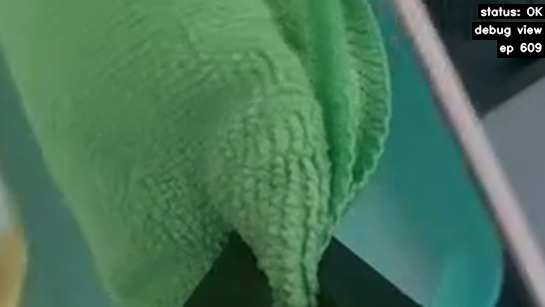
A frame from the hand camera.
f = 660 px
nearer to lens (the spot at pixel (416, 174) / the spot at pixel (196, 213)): the spot at pixel (196, 213)
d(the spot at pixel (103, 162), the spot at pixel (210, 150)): 24 millimetres
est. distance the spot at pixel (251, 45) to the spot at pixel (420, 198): 134 millimetres
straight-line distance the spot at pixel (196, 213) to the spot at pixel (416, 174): 131 millimetres
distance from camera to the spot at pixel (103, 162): 114 millimetres
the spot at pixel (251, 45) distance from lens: 105 millimetres
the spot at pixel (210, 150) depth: 102 millimetres
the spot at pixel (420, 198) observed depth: 224 millimetres
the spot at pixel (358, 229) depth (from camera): 232 millimetres
